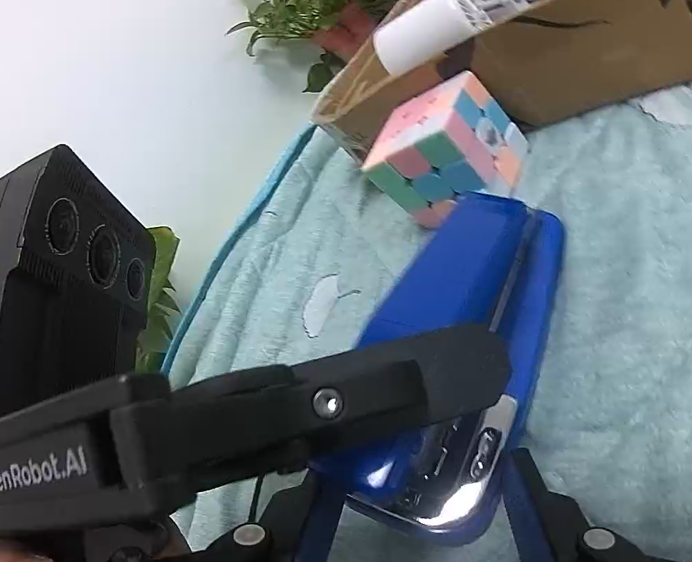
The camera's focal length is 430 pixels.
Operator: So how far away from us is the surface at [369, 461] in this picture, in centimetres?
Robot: 9.3
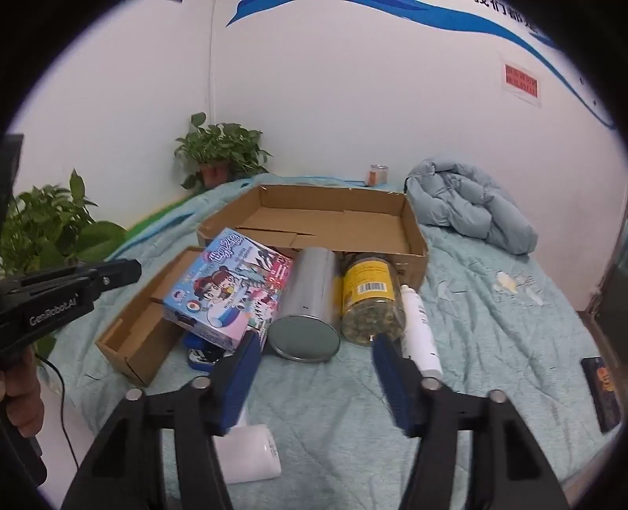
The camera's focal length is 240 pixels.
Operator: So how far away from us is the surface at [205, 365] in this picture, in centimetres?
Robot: 24.6
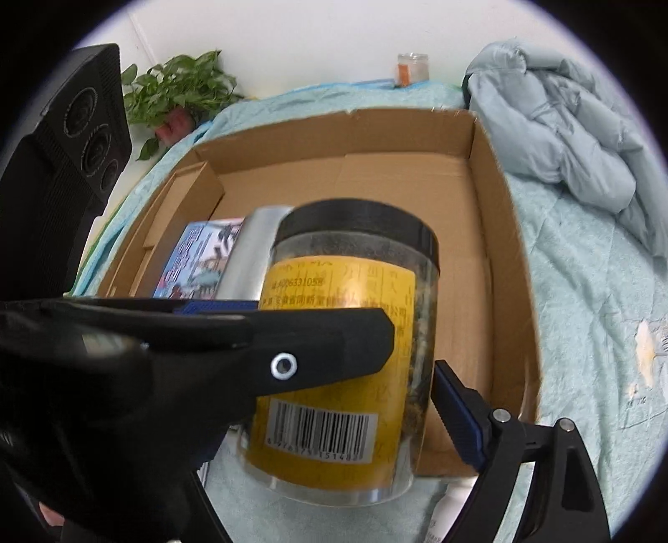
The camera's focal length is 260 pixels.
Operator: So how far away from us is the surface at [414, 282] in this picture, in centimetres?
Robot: 8.9
